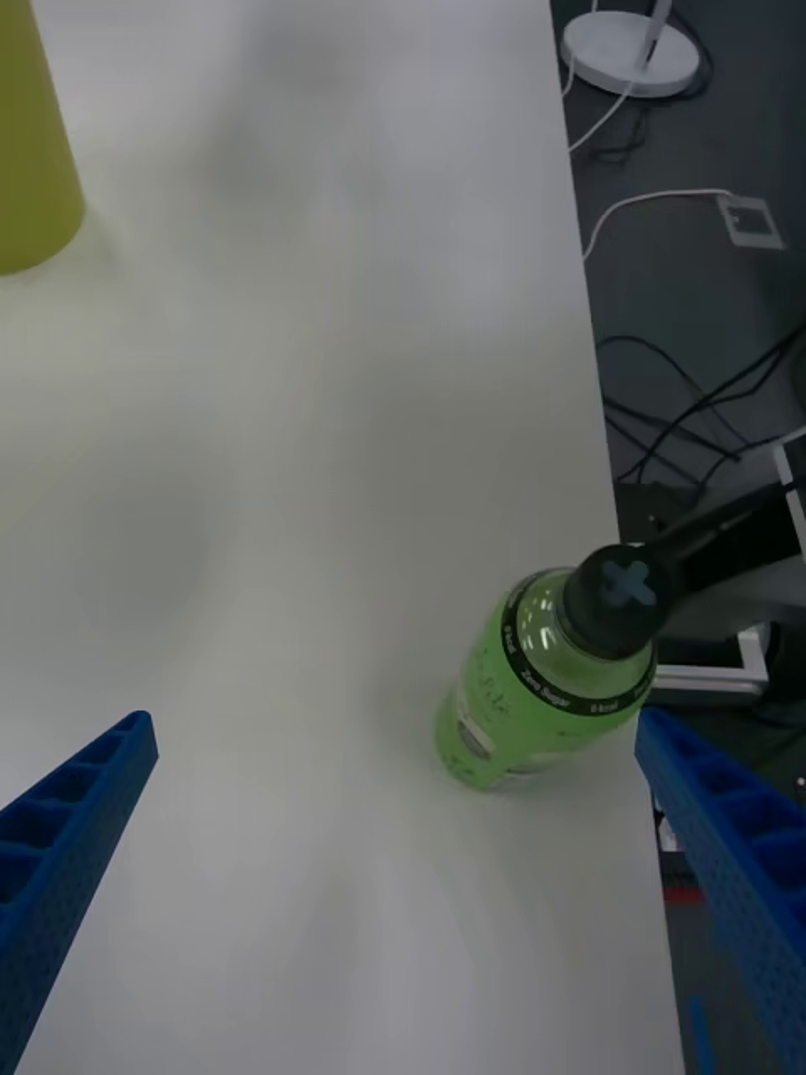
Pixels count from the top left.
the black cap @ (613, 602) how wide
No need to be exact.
4 cm or so.
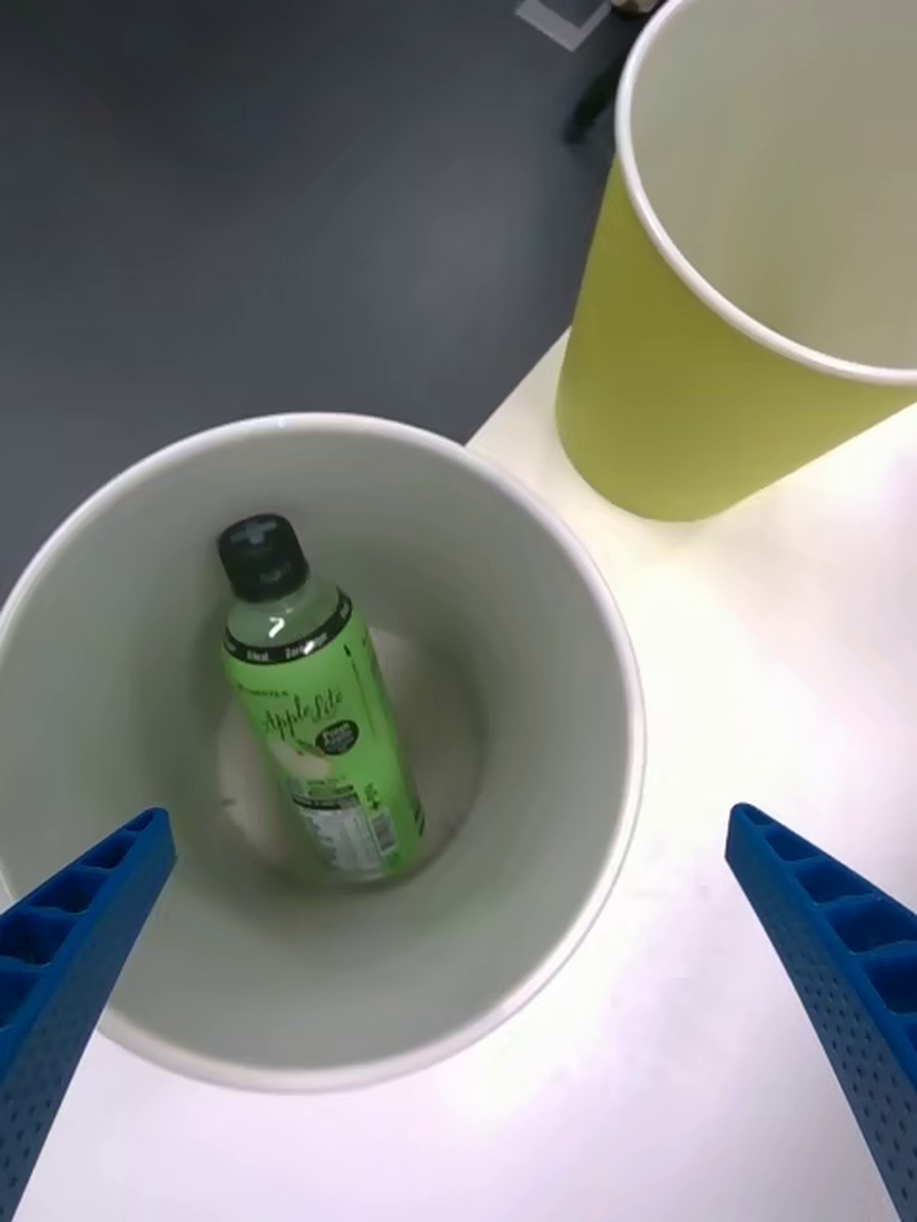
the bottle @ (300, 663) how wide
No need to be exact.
6 cm or so.
